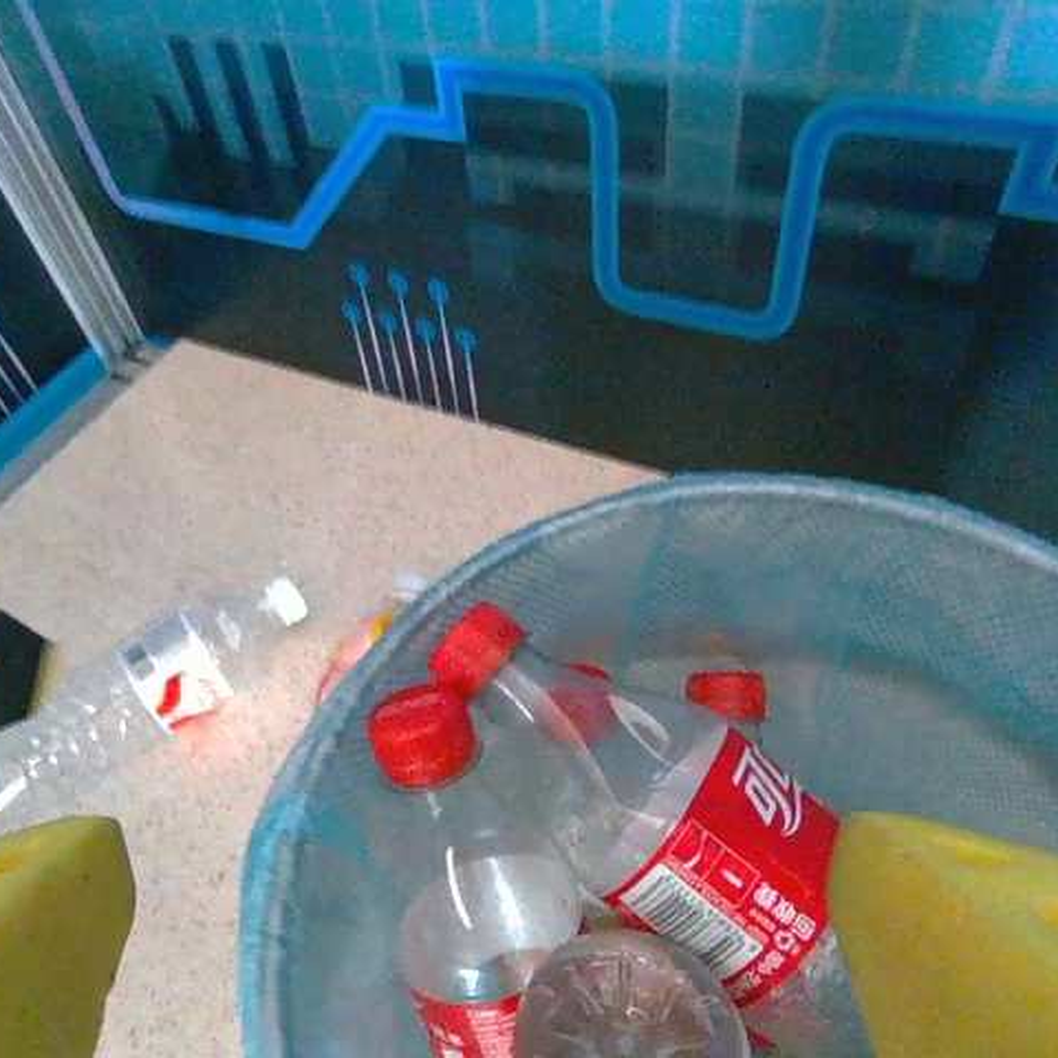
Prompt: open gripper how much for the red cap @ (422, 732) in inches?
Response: 1.1 inches

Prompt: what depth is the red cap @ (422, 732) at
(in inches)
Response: 9.5 inches

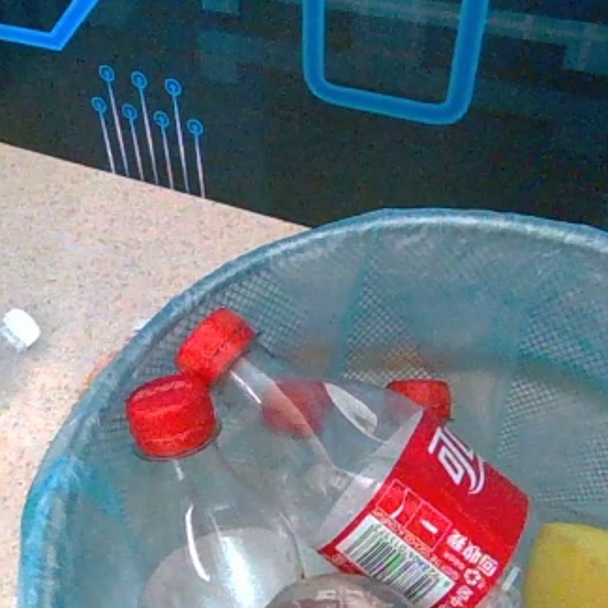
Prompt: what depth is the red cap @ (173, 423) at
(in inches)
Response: 9.8 inches

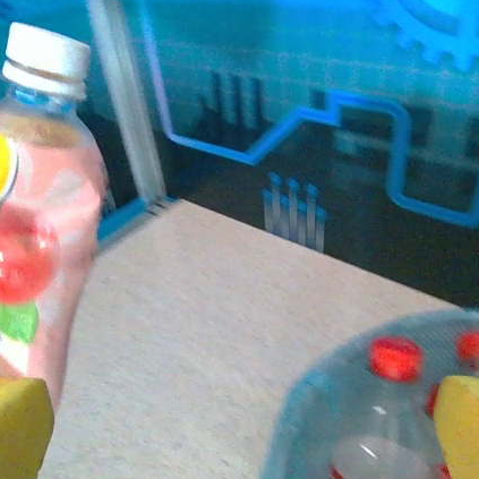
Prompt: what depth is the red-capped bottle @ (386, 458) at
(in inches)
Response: 10.4 inches

